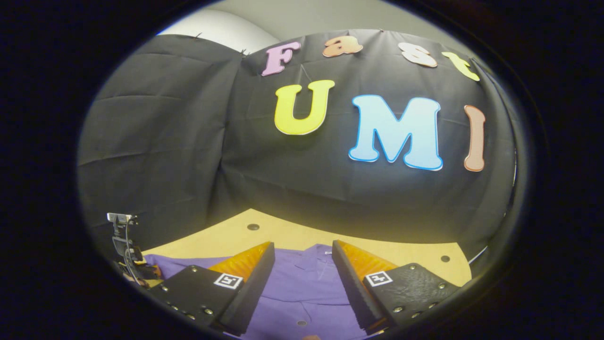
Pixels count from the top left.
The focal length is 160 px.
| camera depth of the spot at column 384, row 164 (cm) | 49.1 |
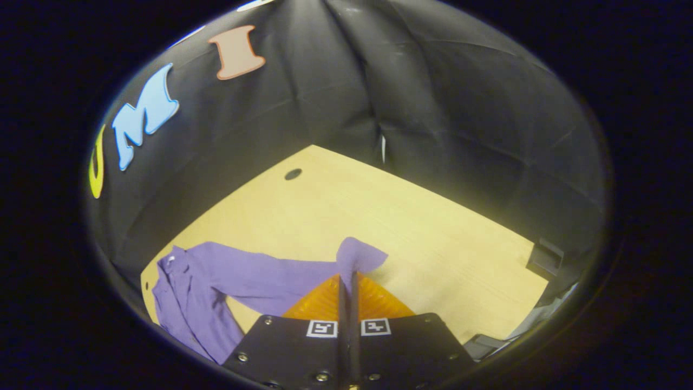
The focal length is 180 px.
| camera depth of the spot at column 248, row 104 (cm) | 40.5 |
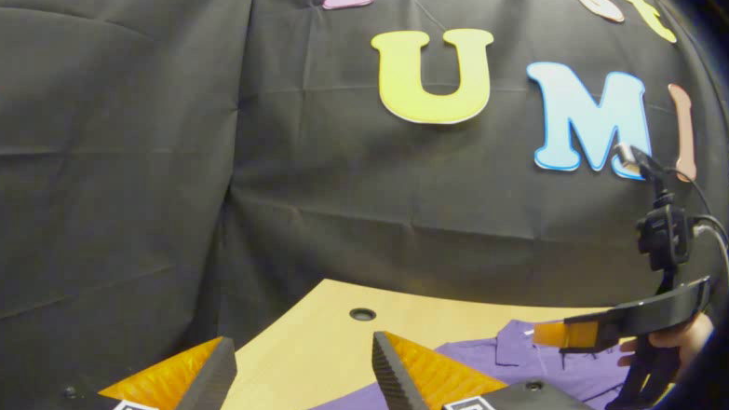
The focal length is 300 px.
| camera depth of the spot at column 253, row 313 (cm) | 100.2 |
